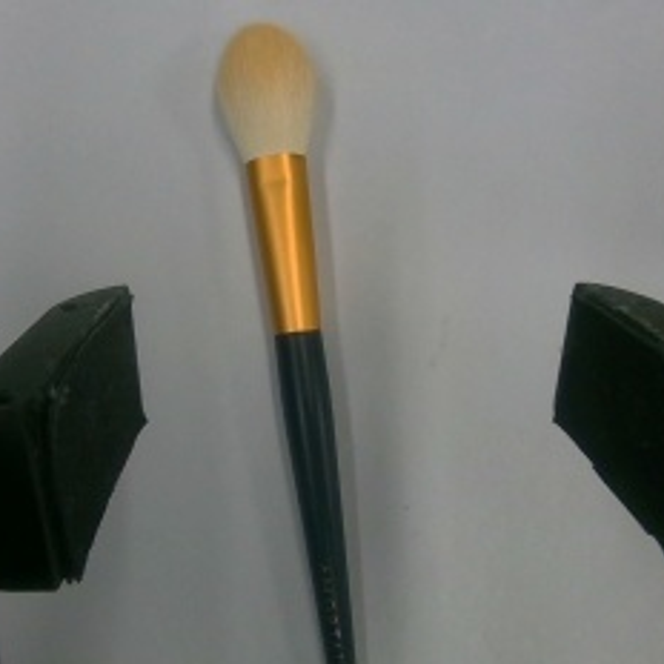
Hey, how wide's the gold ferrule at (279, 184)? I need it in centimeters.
Approximately 1.2 cm.
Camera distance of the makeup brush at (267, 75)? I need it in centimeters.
Approximately 15.5 cm.
